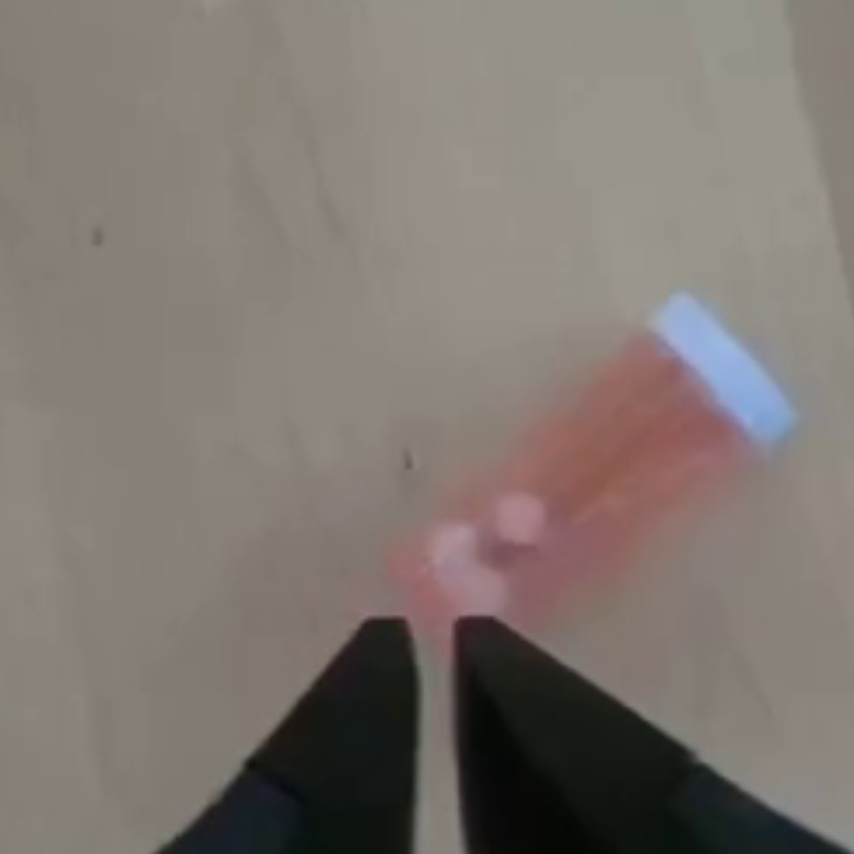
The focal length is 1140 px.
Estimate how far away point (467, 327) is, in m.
0.19
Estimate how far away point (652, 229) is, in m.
0.18
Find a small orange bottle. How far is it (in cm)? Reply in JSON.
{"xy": [677, 414], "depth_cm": 18.3}
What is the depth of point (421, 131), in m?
0.19
